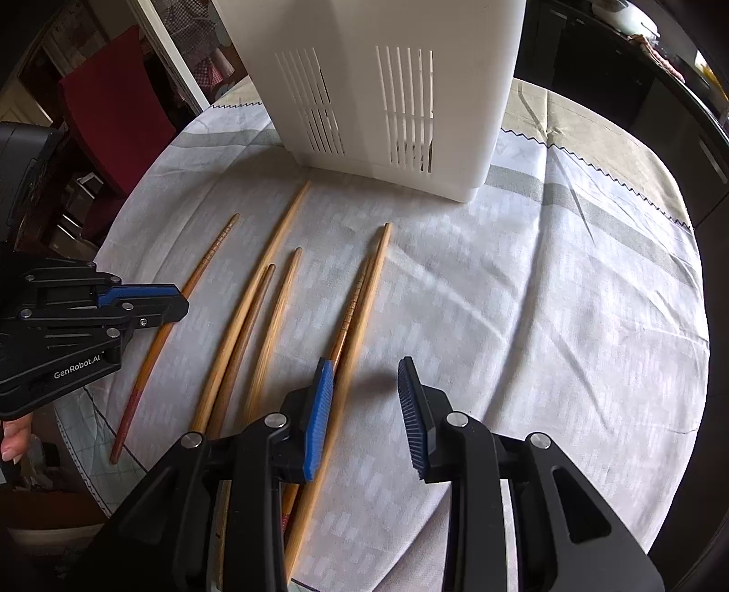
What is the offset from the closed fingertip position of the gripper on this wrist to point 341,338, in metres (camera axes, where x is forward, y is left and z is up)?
(0.009, 0.011, 0.018)

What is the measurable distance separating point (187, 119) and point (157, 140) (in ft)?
2.94

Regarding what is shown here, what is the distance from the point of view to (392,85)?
95mm

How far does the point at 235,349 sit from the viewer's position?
145 mm

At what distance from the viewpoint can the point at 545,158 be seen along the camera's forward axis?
0.16m

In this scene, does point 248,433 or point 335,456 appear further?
point 335,456

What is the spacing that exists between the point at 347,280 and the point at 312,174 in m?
0.09

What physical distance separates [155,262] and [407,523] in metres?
0.25

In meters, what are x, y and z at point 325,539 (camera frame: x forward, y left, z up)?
(0.105, 0.019, -0.123)

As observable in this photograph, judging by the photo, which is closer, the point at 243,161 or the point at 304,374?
the point at 304,374

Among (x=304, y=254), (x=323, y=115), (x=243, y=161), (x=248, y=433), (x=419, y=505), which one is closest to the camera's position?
(x=248, y=433)

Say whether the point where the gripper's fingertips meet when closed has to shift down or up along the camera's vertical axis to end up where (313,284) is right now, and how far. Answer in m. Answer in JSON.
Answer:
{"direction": "up", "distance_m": 0.045}

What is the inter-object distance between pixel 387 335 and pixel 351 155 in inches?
4.28

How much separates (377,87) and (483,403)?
6.08 inches

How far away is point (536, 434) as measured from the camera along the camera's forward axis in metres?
0.07

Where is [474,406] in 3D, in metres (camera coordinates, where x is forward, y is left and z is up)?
(0.119, -0.053, -0.050)

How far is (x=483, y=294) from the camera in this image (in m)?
0.14

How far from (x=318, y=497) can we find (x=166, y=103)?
1.97m

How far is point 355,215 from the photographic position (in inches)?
6.44

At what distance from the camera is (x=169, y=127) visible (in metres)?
0.79

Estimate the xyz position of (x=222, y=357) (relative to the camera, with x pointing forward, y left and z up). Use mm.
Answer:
(141, 78, -32)

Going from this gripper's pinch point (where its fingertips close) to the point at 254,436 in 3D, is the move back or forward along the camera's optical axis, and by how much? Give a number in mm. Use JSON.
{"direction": "back", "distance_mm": 59}

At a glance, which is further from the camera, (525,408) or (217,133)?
(217,133)

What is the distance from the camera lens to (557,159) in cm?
15.9

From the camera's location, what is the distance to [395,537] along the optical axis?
3.99 inches

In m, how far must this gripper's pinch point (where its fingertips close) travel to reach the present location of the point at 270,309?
0.07

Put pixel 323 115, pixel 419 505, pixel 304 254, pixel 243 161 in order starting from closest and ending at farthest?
pixel 419 505
pixel 323 115
pixel 304 254
pixel 243 161
